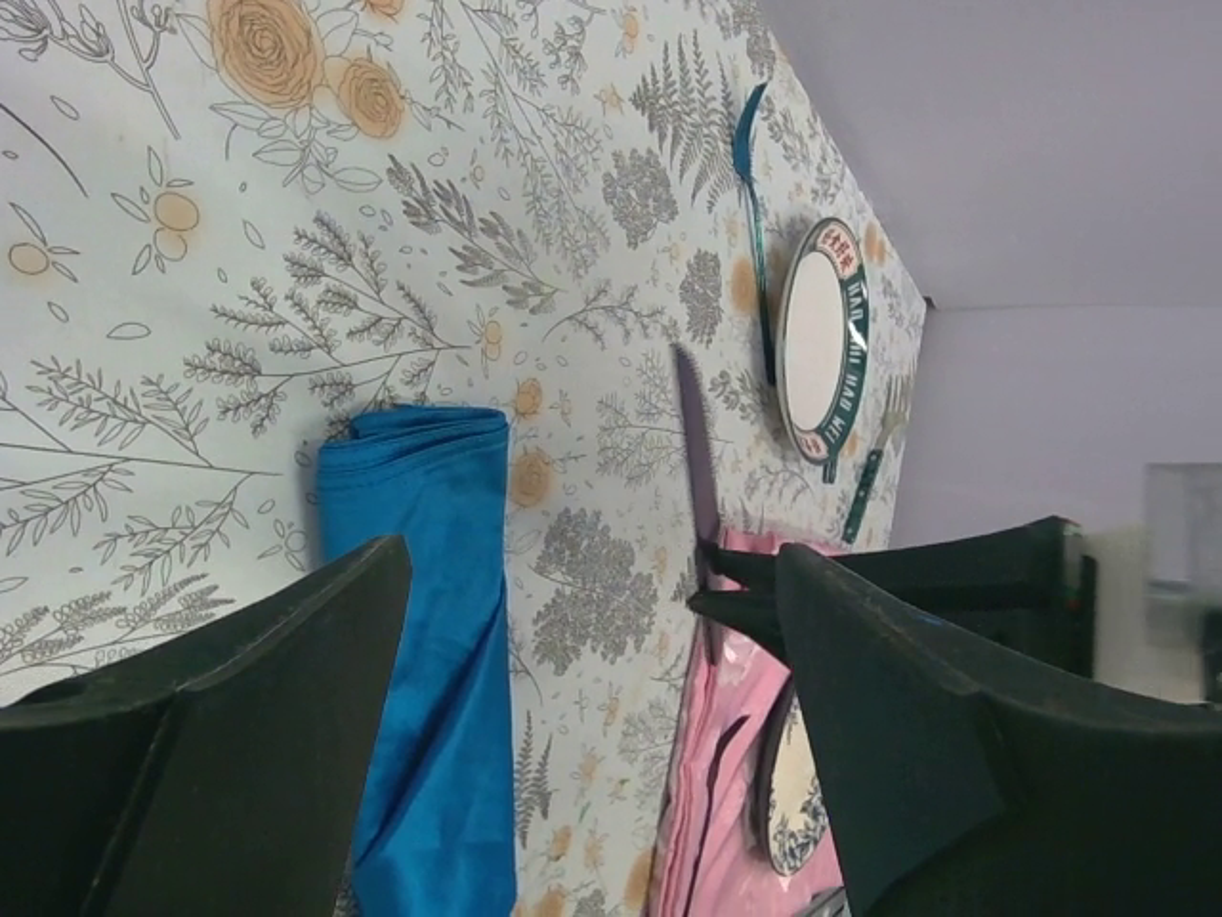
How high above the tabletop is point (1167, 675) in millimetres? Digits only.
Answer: 253
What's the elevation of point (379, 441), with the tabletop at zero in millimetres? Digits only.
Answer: 16
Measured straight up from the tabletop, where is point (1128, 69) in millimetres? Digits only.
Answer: 207
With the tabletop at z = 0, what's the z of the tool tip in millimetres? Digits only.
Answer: 153
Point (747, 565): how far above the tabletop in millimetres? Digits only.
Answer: 119
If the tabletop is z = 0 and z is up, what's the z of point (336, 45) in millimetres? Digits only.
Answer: 0
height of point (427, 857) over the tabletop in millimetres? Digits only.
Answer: 23
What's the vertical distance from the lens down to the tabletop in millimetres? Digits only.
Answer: 240
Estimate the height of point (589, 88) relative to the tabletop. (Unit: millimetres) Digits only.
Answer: 0
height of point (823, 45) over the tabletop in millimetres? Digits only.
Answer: 21
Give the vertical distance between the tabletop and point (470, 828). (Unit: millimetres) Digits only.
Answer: 23
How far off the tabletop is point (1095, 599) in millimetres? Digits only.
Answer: 234
